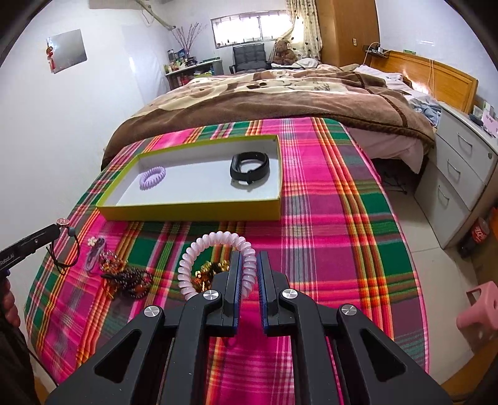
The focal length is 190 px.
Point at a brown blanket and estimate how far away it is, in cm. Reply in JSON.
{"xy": [358, 100], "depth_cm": 64.7}
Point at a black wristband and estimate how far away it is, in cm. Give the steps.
Pixel: (253, 174)
Endpoints: (230, 168), (269, 168)
Size in pixels = 269 - 230 = 39 px
Real size ~ 5.4 cm
Distance from the camera = focal length * real size / size in pixels = 190 * 5.4 / 39 = 26.3 cm
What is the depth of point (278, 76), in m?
1.12
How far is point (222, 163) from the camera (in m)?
0.30
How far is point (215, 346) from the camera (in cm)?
12.6
